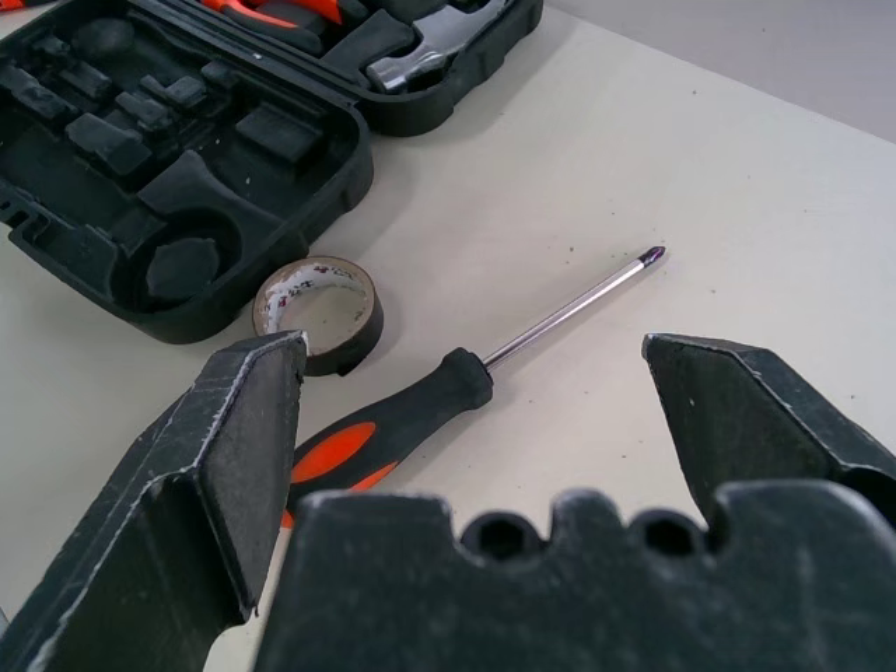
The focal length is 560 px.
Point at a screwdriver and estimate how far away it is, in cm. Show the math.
Pixel: (350, 455)
Opposite edges: (458, 349), (488, 399)
Size in the image = √((488 - 458)² + (399 - 349)²) = 58 px
Physical size ≈ 2.1 cm
Distance from the camera = focal length · physical size / size in the image = 560 · 2.1 / 58 = 20.3 cm
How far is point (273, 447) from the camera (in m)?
0.08
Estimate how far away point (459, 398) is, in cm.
19.9
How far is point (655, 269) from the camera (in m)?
0.24
